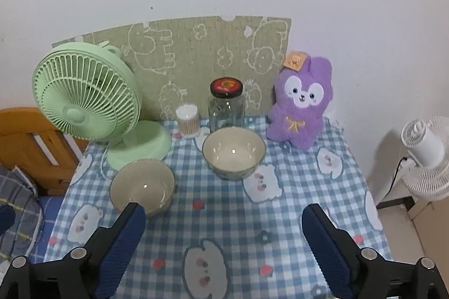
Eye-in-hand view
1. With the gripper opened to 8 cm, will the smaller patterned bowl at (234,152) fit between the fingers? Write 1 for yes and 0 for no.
0
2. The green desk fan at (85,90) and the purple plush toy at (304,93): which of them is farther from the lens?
the purple plush toy
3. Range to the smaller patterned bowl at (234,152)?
0.496 m
